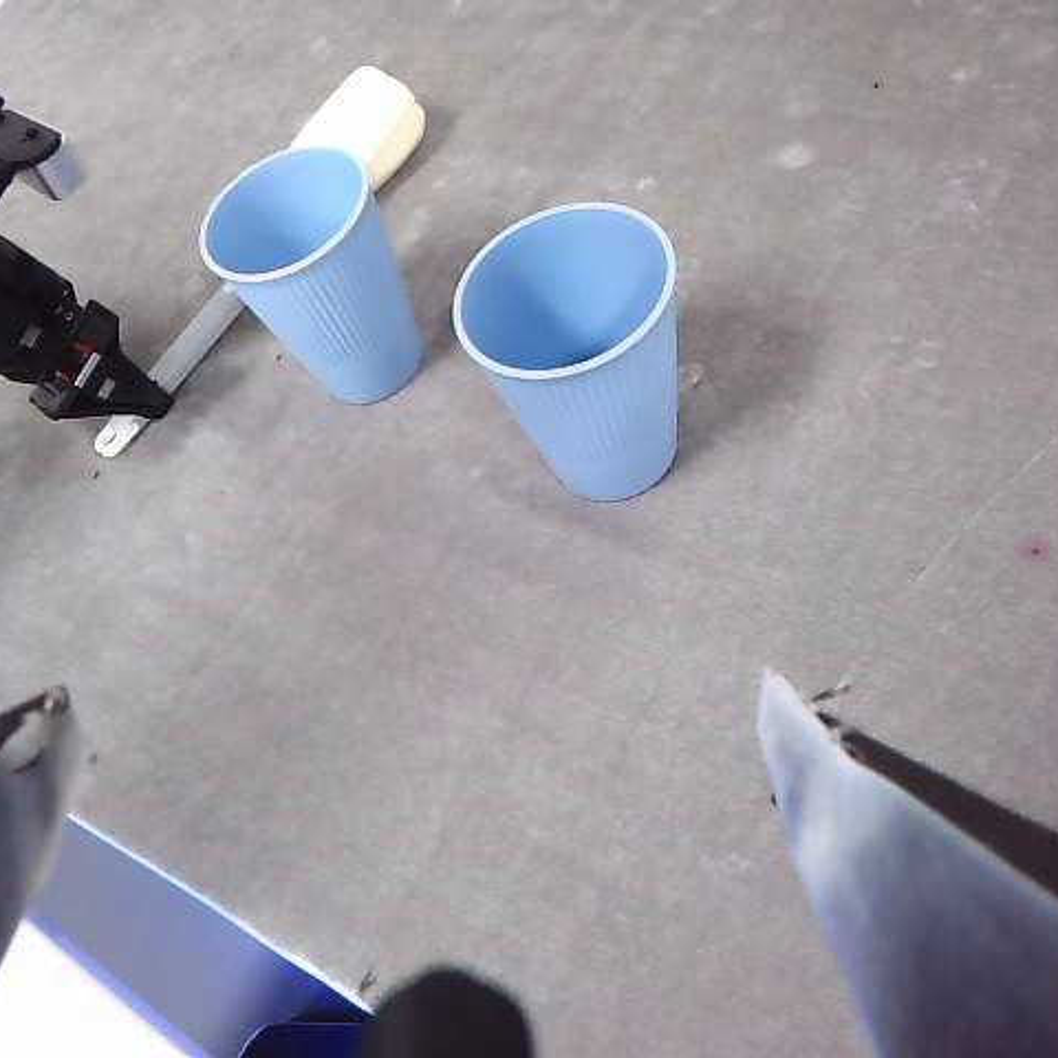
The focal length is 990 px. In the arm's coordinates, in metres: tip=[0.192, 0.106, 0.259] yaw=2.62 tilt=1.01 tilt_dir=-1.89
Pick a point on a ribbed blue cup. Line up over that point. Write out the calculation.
Ribbed blue cup: pixel (294, 236)
Going straight down, the gripper lands at: (645, 1023)
Offset right in the picture ~ -0.121 m
Offset up in the picture ~ 0.334 m
Picture right, in the arm's axes = (cos(yaw), sin(yaw)) = (cos(2.62), sin(2.62)) = (-0.867, 0.498)
Picture up, in the arm's axes = (-sin(yaw), cos(yaw)) = (-0.498, -0.867)
Move = offset right * picture right + offset up * picture up = -0.121 * (-0.867, 0.498) + 0.334 * (-0.498, -0.867) = (-0.061, -0.350) m
Target = tip + move = (0.192, 0.106) + (-0.061, -0.350) = (0.131, -0.244) m
Distance to move = sqrt((-0.061)**2 + (-0.350)**2) = 0.355 m
Already lined up (within 0.02 m)? 0.355 >= 0.02, so no
